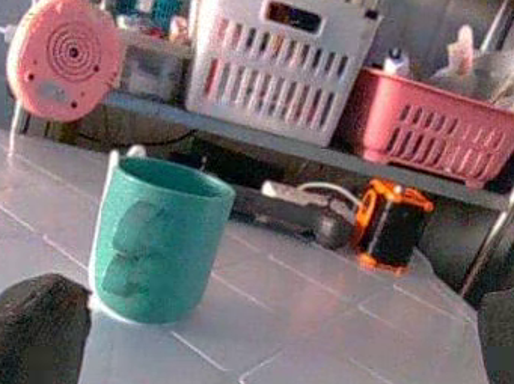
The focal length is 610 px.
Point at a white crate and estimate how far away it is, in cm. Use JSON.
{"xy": [267, 74], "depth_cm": 82.8}
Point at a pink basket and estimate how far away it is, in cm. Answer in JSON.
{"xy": [404, 122], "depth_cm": 87.3}
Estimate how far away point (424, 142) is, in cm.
89.1
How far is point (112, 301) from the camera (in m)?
0.39
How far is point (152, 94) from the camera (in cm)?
85.4
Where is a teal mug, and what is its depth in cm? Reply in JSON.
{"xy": [163, 214], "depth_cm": 35.5}
